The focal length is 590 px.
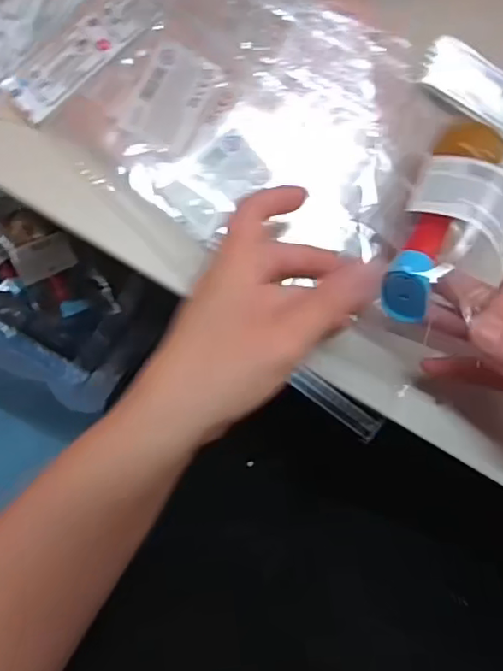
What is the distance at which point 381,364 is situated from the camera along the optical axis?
0.355m

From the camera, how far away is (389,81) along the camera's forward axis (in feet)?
1.194

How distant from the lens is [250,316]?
0.866 ft

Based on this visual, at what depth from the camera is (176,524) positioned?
1.547 feet

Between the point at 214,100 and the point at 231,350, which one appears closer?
the point at 231,350

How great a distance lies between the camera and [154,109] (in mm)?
352

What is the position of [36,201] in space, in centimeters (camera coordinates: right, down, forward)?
(-12.5, -7.8, 35.0)

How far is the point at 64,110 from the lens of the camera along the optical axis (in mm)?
350

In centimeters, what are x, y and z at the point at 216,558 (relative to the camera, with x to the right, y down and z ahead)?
(-2.7, 17.5, 46.3)

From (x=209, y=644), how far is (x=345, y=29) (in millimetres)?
437

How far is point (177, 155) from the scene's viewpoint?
350 millimetres

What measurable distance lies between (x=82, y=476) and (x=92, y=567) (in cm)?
6.2

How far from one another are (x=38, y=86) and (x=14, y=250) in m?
0.324

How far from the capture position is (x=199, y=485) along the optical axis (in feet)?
1.580

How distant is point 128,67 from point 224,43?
59mm

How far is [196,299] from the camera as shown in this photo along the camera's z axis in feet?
0.890

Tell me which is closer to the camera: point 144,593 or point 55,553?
point 55,553

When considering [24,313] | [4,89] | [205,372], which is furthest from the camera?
[24,313]

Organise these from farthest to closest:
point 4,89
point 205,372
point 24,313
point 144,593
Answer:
point 24,313 > point 144,593 > point 4,89 > point 205,372

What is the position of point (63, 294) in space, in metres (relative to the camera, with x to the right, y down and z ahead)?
(-0.208, -0.045, 0.664)

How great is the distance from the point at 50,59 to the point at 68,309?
0.356 meters

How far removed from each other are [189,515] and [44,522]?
8.35 inches

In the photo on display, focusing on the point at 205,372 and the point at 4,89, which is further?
the point at 4,89
